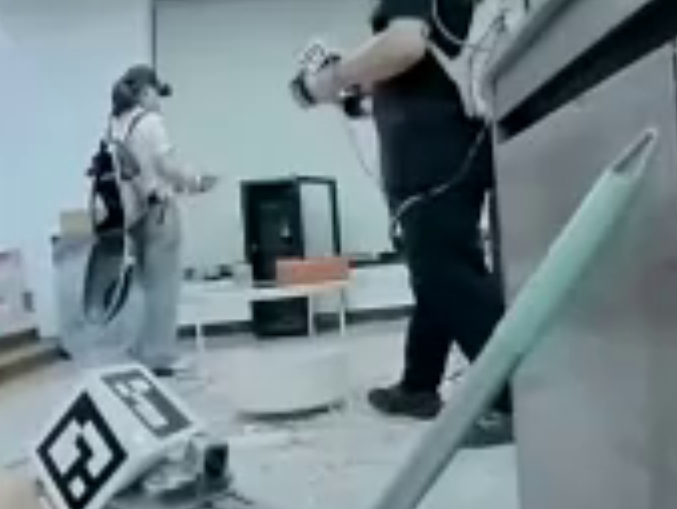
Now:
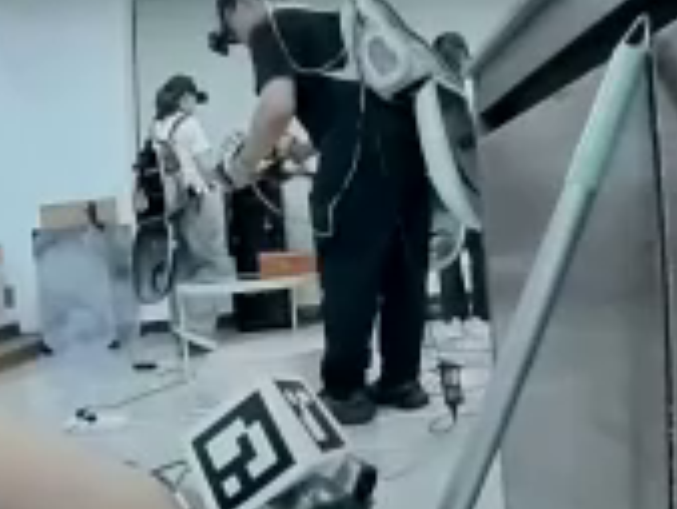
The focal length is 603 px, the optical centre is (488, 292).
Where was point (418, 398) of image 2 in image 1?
[432, 407]
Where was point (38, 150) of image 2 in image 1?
[57, 155]
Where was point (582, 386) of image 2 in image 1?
[602, 407]
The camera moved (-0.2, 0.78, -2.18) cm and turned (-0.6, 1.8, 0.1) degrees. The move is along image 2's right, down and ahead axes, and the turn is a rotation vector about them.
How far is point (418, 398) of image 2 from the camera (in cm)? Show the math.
Same point in image 1: (432, 407)
Lens distortion: small
With the camera's turn undone = (432, 407) rotated by (0.6, -1.8, -0.1) degrees = (413, 401)
Disparity in x = 413 - 418 = -5 px, too small to triangulate
Depth by eye ~ 191.5 cm
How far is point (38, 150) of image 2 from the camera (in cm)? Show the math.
Same point in image 1: (57, 155)
Lens distortion: too large to triangulate
Depth by eye ~ 385.4 cm
